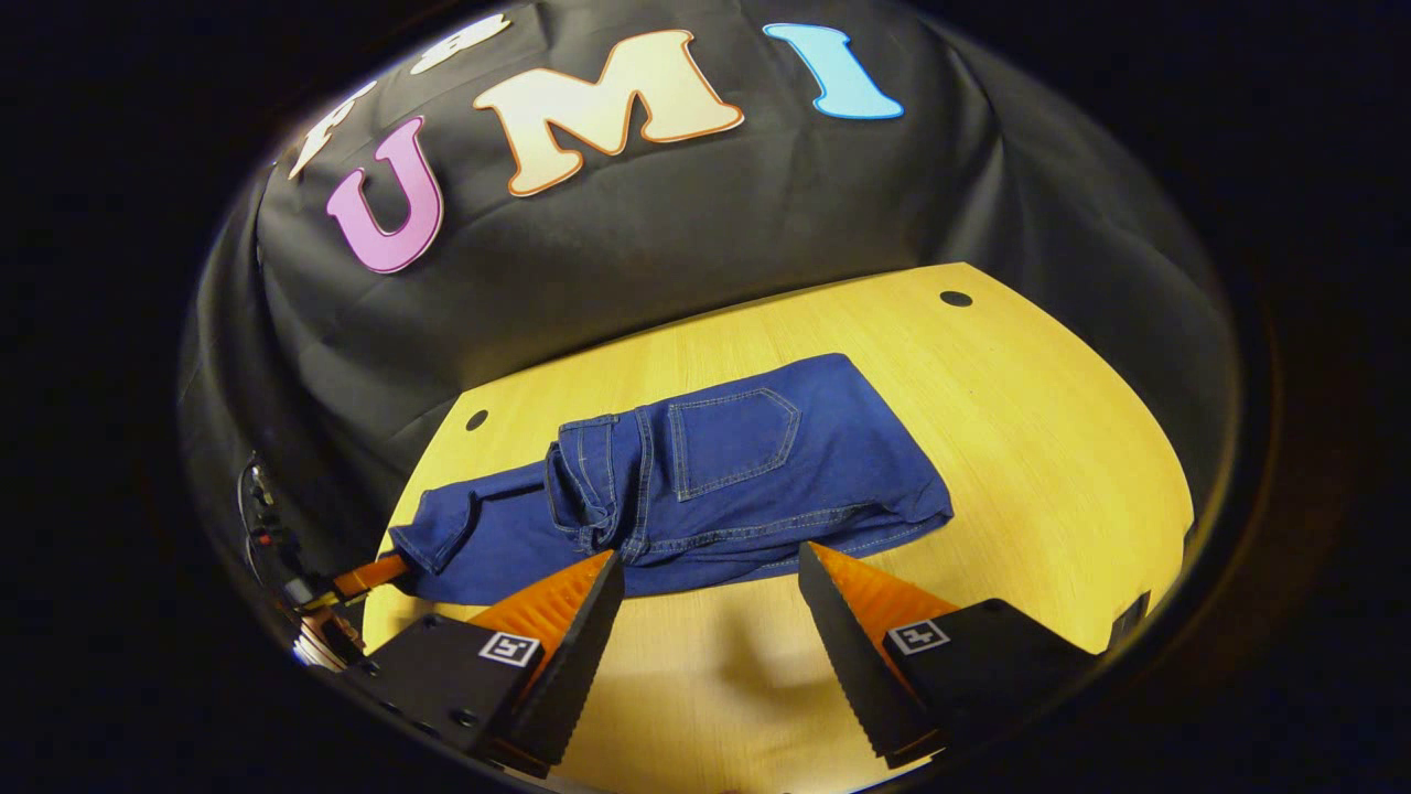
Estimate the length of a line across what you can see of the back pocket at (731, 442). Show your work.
Real size ≈ 12.0 cm
Edge pixels: (672, 453), (796, 430)
Size in pixels = √((796 - 672)² + (453 - 430)²) = 126 px
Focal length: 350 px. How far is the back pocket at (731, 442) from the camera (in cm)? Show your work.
Distance = focal length · real size / size in pixels = 350 · 12.0 / 126 = 33.3 cm
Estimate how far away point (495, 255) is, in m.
0.457
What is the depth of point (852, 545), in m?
0.229
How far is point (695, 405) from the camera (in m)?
0.383
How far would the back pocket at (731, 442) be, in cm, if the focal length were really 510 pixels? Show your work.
Distance = focal length · real size / size in pixels = 510 · 12.0 / 126 = 48.6 cm
